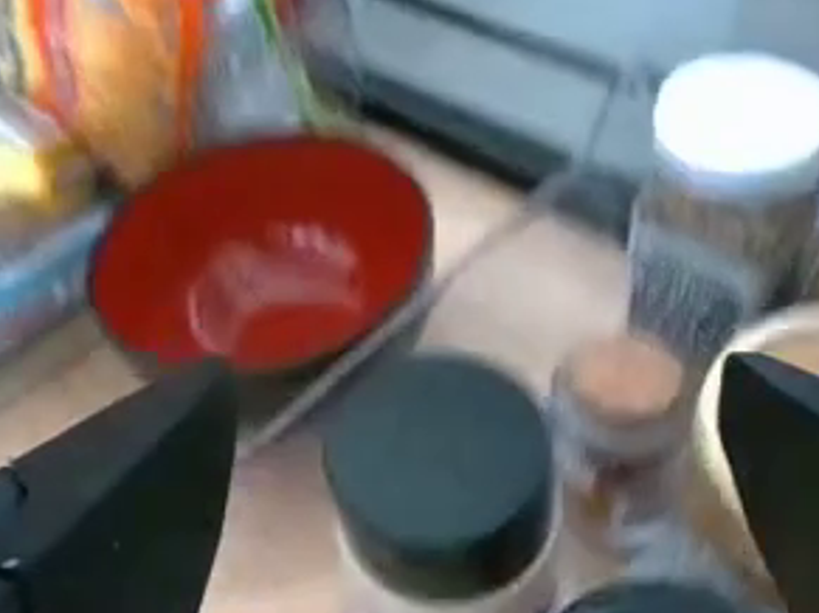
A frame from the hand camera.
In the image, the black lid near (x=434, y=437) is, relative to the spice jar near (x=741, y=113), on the left.
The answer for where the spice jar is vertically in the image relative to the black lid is up.
